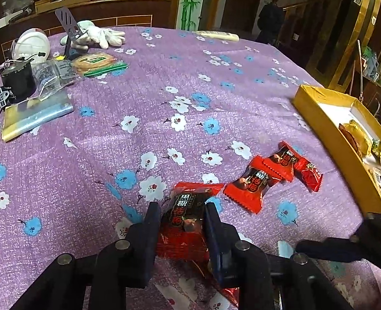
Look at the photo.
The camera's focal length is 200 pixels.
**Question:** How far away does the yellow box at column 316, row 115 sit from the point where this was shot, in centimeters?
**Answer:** 26.5 cm

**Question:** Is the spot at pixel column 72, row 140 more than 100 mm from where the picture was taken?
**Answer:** Yep

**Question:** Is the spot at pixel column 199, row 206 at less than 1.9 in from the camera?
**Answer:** Nope

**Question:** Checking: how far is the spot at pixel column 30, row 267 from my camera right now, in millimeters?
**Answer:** 92 mm

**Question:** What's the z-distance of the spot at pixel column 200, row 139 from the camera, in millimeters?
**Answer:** 212 mm

